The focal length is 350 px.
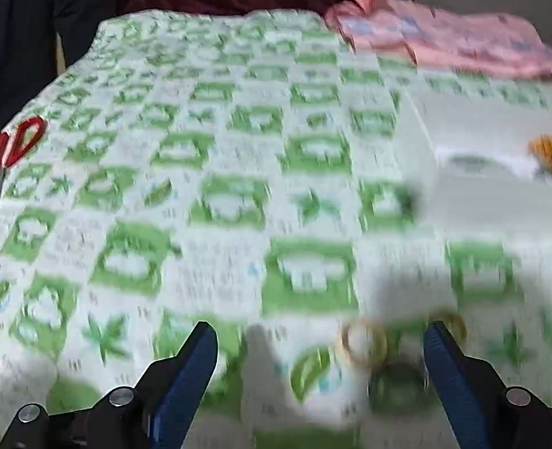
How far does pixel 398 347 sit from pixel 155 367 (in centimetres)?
10.1

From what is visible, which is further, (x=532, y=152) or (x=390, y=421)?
(x=532, y=152)

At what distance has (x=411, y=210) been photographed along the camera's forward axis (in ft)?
0.638

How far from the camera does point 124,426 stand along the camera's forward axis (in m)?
0.064

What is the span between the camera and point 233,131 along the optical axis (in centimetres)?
25.8

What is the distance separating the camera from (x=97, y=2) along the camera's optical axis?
56.6cm

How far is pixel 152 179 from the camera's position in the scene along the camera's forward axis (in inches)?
8.72

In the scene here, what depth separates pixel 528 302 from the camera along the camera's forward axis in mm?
145

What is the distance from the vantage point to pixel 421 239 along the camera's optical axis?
17.9 centimetres

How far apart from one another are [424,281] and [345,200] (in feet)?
0.221

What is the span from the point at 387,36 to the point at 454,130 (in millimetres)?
236

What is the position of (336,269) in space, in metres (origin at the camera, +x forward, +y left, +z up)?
(0.168, -0.030, -0.022)

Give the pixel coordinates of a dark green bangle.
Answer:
[396,387]

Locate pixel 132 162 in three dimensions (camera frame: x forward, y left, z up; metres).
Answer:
(0.238, 0.106, 0.045)

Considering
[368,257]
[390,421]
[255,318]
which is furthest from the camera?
[368,257]

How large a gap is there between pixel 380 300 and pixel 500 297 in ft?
0.219

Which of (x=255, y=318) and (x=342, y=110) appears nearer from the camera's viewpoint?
(x=255, y=318)

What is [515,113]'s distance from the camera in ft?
0.694
